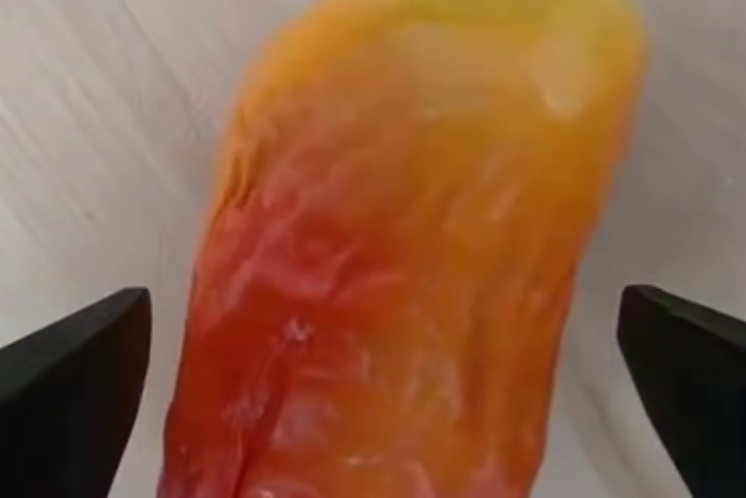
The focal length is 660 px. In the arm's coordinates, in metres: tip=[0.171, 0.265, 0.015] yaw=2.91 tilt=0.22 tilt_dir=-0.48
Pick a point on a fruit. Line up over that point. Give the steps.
Fruit: pixel (409, 259)
Spot straight below the gripper: (384, 313)
Gap right in the image ≈ 0.005 m
Gap up in the image ≈ 0.020 m
Image right, in the arm's axes = (cos(yaw), sin(yaw)) = (cos(2.91), sin(2.91)) = (-0.973, 0.230)
Image up, in the arm's axes = (-sin(yaw), cos(yaw)) = (-0.230, -0.973)
Move = gap right * image right + gap up * image up = 0.005 * (-0.973, 0.230) + 0.020 * (-0.230, -0.973) = (-0.009, -0.018) m
New position = tip + move = (0.171, 0.265) + (-0.009, -0.018) = (0.162, 0.247) m
Length of the move = sqrt((-0.009)^2 + (-0.018)^2) = 0.02012 m
Lined up to begin with (within 0.02 m)? 0.02012 >= 0.02, so no
